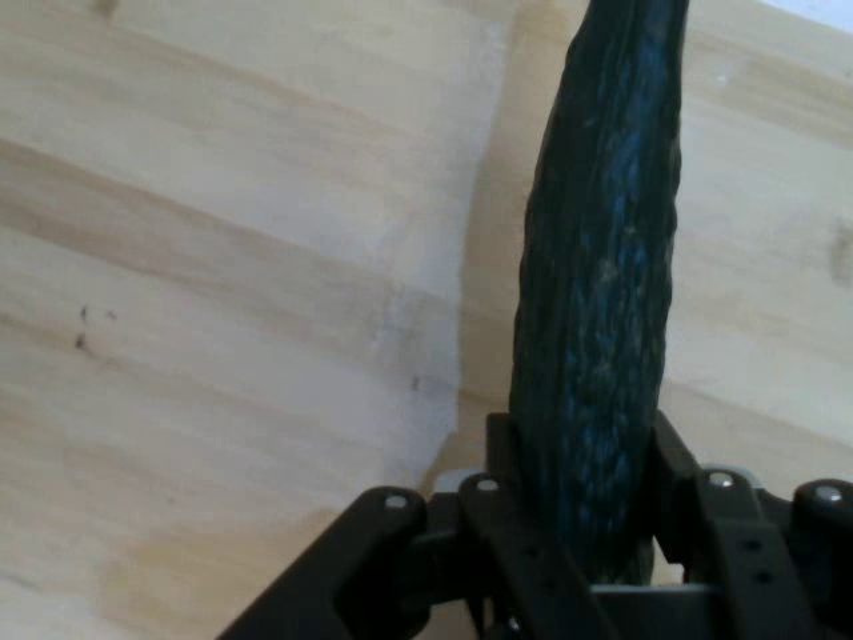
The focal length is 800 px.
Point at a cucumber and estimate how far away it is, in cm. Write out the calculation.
Position in the image: (600, 320)
Endpoints: (518, 282), (670, 293)
Size in the image = √((670 − 518)² + (293 − 282)²) = 152 px
True size ≈ 3.0 cm
Distance from the camera = focal length × true size ÷ size in the image = 800 × 3.0 ÷ 152 = 15.8 cm
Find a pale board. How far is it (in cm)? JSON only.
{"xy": [240, 308], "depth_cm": 24.1}
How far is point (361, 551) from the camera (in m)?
0.119
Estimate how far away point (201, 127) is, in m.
0.255
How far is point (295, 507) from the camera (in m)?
0.227
